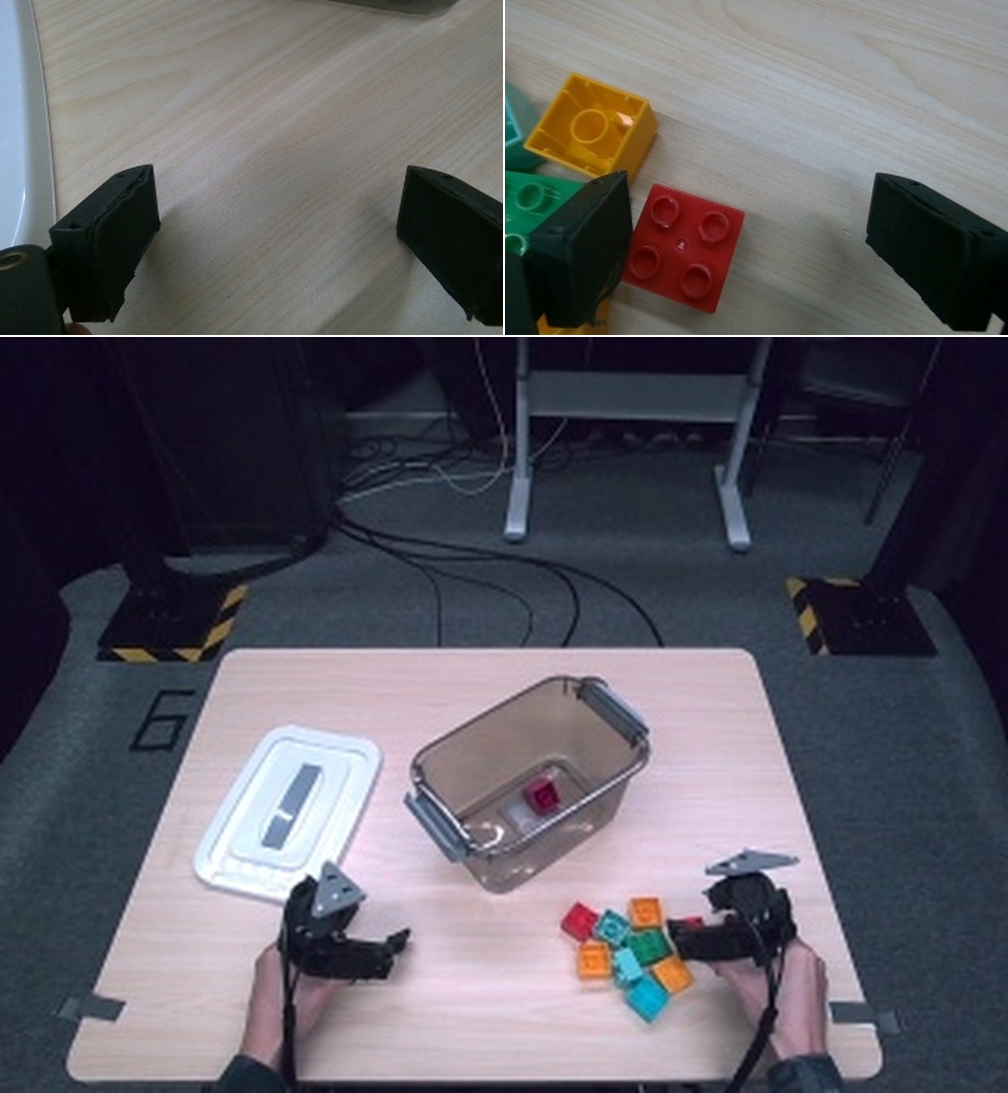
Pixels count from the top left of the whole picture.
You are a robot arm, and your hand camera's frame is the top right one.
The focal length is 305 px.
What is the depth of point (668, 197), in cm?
9.8
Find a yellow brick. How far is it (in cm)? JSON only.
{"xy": [593, 128], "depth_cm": 10.9}
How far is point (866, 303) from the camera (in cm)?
10.6
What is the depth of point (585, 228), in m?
0.06
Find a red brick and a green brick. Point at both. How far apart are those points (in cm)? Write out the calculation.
Red brick: at (681, 247), depth ≈ 9.5 cm
Green brick: at (516, 202), depth ≈ 9.3 cm
Difference in the image plane ≈ 5.3 cm
Depth difference = 9.5 − 9.3 = 0.2 cm
Straight-line distance = √(difference in the image plane² + depth difference²) = √(5.3² + 0.2²) = 5.3 cm
